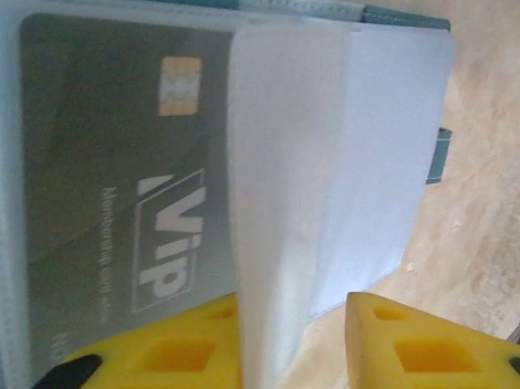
After a horizontal flip of the picture, would the translucent sleeve leaf at pixel (287, 161) sit further to the left or right than the grey VIP credit card at pixel (121, 184)? left
Suppose the picture is reflected across a vertical line. Would the translucent sleeve leaf at pixel (287, 161) then sit to the right or left of the grey VIP credit card at pixel (121, 184)? left
